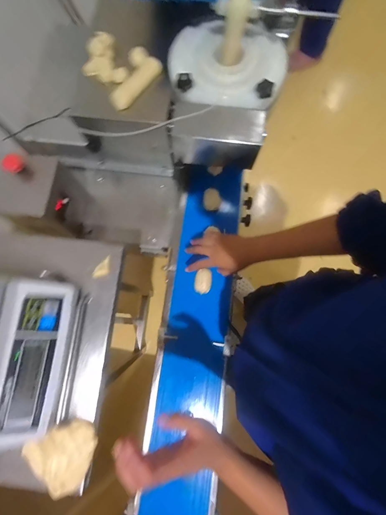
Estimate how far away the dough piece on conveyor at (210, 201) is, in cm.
69.8
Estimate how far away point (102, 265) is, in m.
0.475
